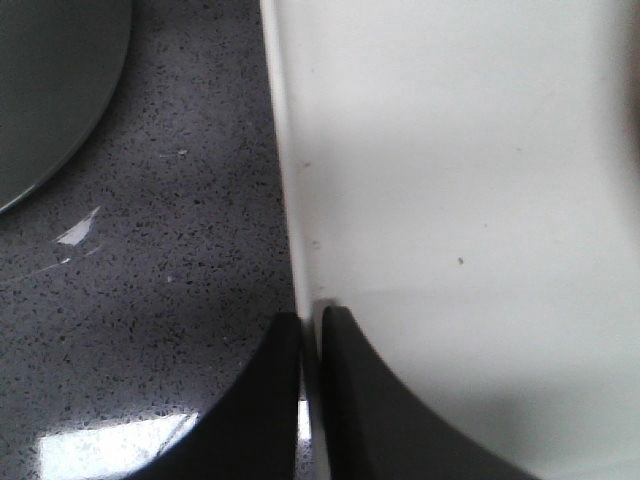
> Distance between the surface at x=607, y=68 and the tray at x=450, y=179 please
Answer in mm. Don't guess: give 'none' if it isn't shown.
approx. 64 mm
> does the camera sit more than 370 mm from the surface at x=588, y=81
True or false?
false
